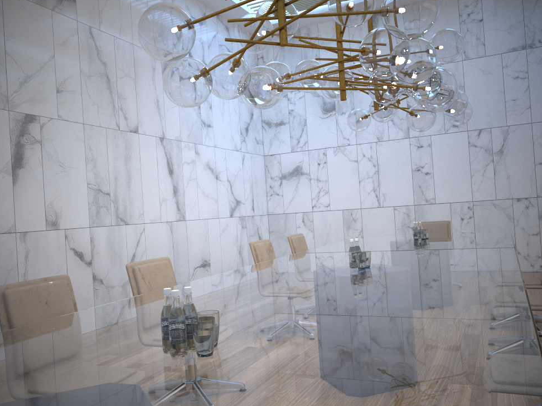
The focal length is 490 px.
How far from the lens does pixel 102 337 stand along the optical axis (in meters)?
1.92

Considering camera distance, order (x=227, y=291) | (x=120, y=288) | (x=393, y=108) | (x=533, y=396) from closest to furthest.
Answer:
(x=533, y=396)
(x=227, y=291)
(x=393, y=108)
(x=120, y=288)

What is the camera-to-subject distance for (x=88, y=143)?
5.98m

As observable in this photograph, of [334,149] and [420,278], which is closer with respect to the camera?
[420,278]

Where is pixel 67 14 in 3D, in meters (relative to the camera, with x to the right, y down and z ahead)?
(-2.40, -2.22, 5.82)

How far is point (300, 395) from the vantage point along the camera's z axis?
3.88 feet

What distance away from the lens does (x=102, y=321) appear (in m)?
2.23

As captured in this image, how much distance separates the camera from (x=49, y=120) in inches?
216

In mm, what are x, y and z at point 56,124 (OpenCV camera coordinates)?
(-2424, -887, 5555)

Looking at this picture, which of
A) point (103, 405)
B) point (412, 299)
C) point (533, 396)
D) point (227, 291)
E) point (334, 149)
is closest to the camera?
point (533, 396)

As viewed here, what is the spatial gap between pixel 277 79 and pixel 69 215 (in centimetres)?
352

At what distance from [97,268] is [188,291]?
15.5 ft

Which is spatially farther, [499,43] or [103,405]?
[499,43]

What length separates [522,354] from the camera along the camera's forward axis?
1.39 meters

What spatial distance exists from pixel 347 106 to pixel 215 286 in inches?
285

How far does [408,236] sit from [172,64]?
4.90 metres

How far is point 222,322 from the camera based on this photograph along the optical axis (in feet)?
6.75

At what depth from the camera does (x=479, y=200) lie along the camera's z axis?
8701 mm

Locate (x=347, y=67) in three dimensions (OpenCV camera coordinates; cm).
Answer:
(54, -95, 349)

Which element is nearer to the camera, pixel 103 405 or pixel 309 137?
pixel 103 405

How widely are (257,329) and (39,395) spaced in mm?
814

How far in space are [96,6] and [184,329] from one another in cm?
585

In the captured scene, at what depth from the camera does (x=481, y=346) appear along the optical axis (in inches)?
58.4
